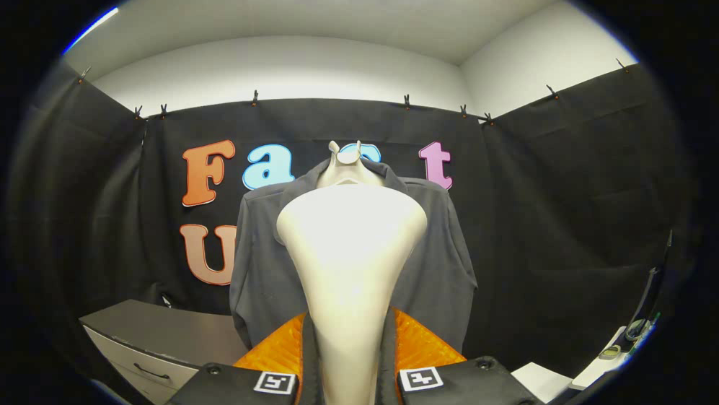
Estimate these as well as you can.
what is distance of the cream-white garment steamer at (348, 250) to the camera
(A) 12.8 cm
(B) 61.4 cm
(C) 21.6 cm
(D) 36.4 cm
(A) 12.8 cm
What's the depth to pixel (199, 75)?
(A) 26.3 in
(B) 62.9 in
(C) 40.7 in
(C) 40.7 in
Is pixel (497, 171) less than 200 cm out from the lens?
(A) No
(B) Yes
(B) Yes
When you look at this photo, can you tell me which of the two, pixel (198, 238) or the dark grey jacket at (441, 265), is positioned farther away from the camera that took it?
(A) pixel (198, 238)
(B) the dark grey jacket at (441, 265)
(A) pixel (198, 238)
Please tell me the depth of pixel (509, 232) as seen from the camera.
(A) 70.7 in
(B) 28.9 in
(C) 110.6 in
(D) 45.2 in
(D) 45.2 in
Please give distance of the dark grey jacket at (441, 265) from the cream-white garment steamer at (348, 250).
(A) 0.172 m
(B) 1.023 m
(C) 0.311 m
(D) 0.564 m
(C) 0.311 m
